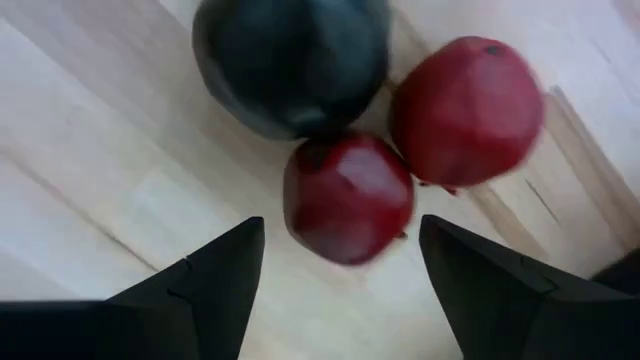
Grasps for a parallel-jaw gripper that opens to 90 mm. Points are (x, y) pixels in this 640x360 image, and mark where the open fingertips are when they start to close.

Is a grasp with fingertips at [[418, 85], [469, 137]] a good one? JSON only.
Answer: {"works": false, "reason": "too_narrow"}

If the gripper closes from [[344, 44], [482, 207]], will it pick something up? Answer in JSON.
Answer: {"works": true}

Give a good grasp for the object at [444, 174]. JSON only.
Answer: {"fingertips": [[382, 20], [472, 197]]}

